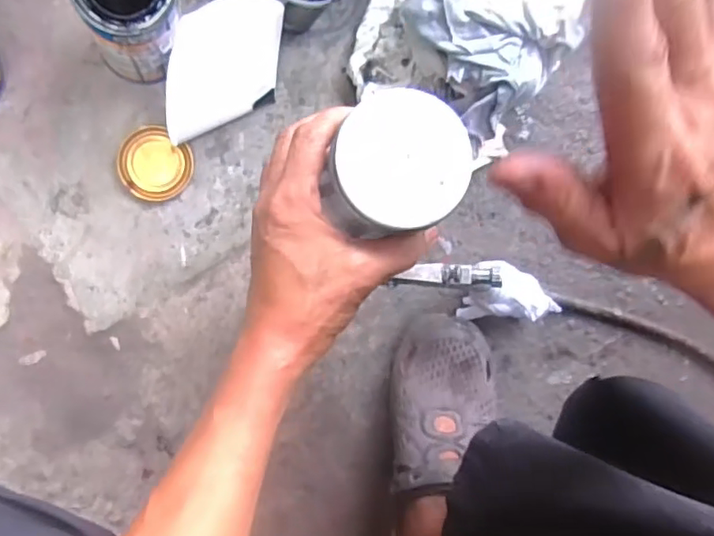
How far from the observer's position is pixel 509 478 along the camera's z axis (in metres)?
0.415

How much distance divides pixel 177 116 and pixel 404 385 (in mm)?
321

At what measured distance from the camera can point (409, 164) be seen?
338 mm

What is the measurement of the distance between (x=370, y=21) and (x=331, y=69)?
0.054m

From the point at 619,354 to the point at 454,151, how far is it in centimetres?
42.6

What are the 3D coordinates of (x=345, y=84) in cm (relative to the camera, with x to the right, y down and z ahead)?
(-1.3, -17.4, 55.7)

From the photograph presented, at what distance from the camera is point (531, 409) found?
0.639m

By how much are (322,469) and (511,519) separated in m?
0.232

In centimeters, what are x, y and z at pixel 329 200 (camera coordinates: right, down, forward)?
(-1.7, -4.0, 34.3)

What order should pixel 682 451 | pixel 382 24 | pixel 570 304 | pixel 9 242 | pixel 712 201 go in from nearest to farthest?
pixel 712 201 < pixel 682 451 < pixel 9 242 < pixel 382 24 < pixel 570 304

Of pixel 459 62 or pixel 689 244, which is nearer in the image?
pixel 689 244

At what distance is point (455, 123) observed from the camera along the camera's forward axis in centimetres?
34.2

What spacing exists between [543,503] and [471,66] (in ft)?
1.175

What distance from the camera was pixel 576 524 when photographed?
338mm

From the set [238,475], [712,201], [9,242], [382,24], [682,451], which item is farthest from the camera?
[382,24]

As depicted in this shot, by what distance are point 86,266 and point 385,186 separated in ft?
1.022

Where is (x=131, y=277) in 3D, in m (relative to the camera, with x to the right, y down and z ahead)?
(-0.206, 0.008, 0.514)

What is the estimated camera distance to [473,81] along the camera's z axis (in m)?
0.538

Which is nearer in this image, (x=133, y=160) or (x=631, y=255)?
(x=631, y=255)

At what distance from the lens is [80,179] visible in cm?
50.1

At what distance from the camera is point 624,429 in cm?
41.5

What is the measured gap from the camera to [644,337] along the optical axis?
66.7cm

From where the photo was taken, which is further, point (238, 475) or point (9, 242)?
point (9, 242)
